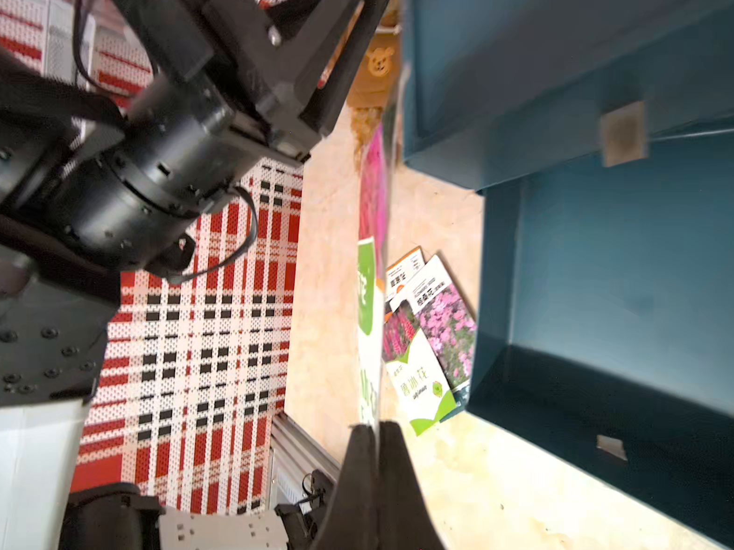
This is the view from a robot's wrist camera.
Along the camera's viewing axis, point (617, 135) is 12.7 cm out.
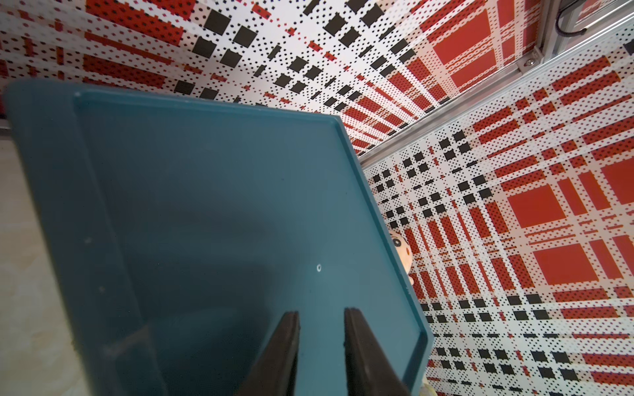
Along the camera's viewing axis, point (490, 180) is 50.5 cm out.
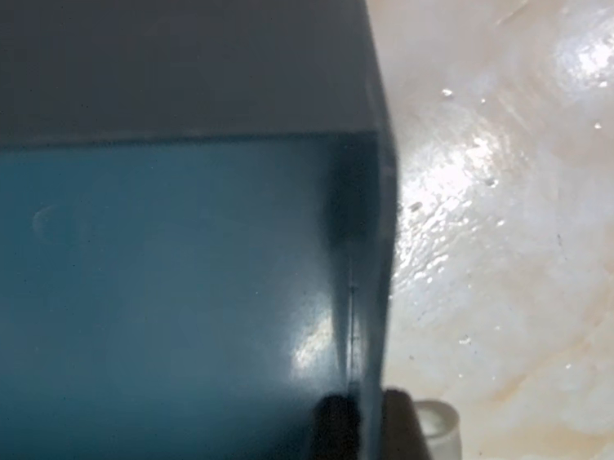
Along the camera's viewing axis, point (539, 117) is 13.5 cm out.
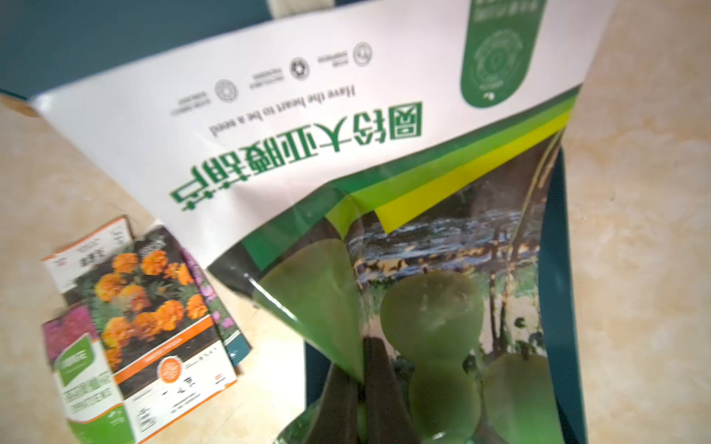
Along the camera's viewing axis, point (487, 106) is 7.7 cm out.
